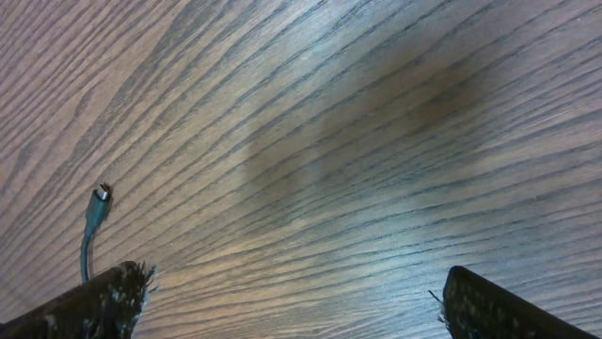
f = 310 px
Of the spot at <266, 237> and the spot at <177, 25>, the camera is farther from the spot at <266, 237>.
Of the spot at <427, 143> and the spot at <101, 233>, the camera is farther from the spot at <101, 233>.
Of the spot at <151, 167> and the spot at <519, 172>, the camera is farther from the spot at <151, 167>.
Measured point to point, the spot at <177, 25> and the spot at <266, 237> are 12 cm apart.
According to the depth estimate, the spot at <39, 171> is 21 cm from the camera.
